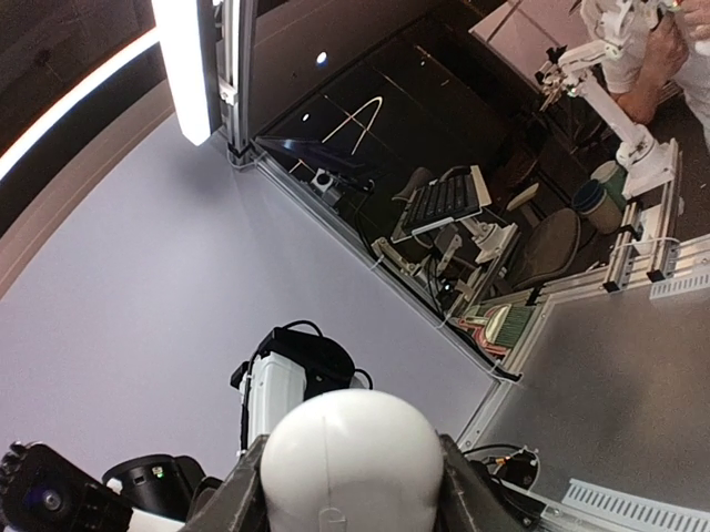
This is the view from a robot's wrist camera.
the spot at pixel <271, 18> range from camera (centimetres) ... 293.2
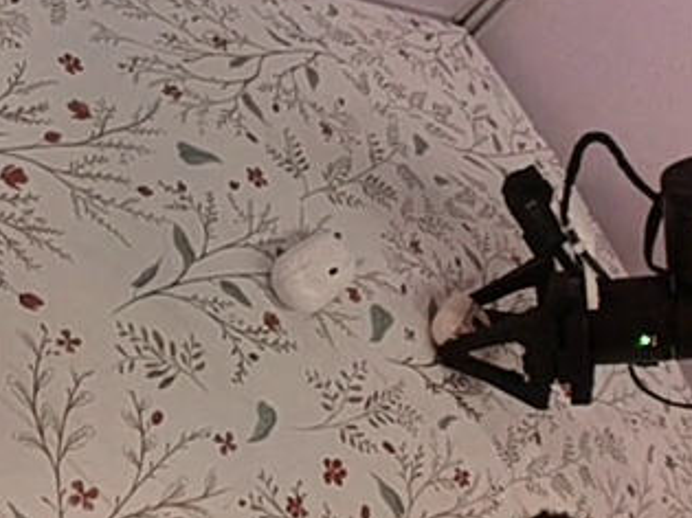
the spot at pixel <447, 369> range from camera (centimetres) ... 51.1
